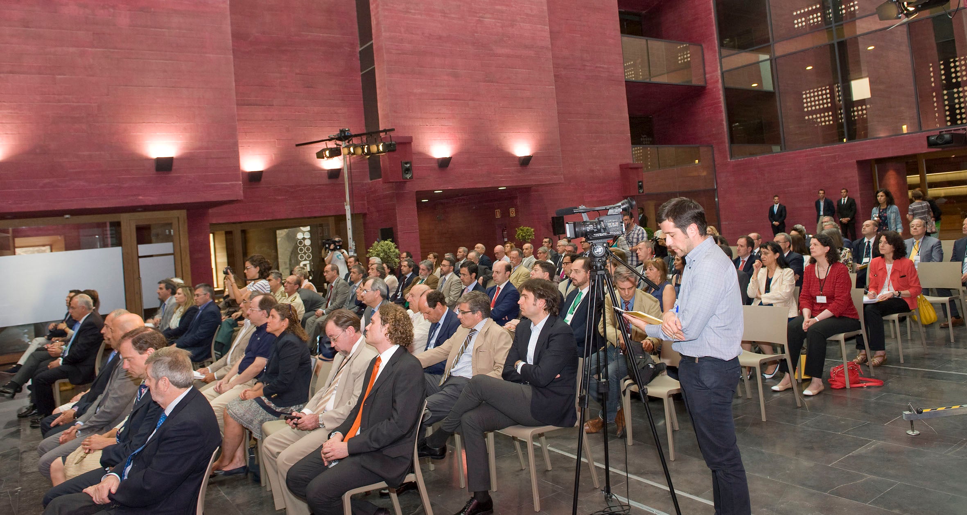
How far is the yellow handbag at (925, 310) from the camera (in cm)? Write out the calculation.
Edge pixels: (917, 296), (932, 324)
Real size ≈ 28.2 cm
Size in pixels = √((932 - 917)² + (324 - 296)²) = 32 px
Focal length ≈ 650 px
Distance from the camera = focal length · real size / size in pixels = 650 · 28.2 / 32 = 572.8 cm
